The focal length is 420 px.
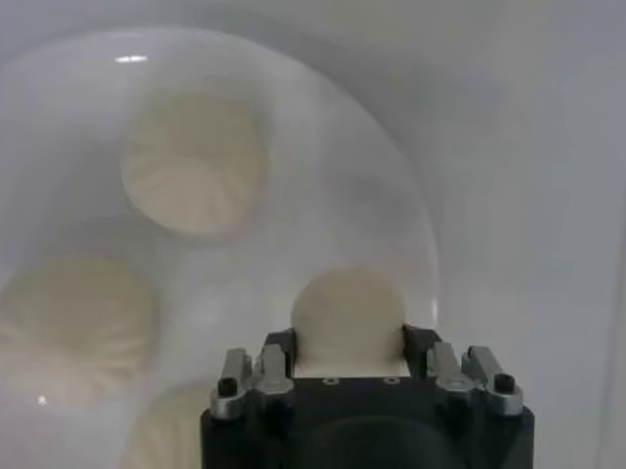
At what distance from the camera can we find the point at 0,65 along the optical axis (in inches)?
8.64

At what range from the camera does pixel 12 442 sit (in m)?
0.233

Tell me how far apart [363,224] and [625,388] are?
0.284 m

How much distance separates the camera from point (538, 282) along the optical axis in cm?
31.9

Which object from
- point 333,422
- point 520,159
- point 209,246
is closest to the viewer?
point 333,422

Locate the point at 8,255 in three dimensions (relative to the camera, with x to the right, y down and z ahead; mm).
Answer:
(-161, 11, 228)

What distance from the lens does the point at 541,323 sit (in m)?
0.323

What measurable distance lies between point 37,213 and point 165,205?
0.212ft

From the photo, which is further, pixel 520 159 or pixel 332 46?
pixel 520 159

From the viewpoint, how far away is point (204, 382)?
0.844 ft

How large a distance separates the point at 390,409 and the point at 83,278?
0.184 metres

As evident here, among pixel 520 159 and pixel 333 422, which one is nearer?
pixel 333 422

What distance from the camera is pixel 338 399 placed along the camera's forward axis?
0.488 feet

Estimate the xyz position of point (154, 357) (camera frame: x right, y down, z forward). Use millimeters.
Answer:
(-93, 72, 249)

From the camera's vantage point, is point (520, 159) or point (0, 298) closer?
point (0, 298)

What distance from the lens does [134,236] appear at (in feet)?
0.797

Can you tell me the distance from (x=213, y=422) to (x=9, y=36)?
0.737ft

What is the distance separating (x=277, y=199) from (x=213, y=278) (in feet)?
0.201

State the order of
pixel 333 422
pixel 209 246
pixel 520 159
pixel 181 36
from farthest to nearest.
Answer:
pixel 520 159 > pixel 209 246 > pixel 181 36 > pixel 333 422

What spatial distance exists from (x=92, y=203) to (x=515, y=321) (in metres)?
0.301

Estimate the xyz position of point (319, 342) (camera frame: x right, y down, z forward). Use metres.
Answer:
(0.004, 0.057, 0.222)

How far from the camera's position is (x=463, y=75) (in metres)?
0.290

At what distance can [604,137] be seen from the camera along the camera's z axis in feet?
1.063
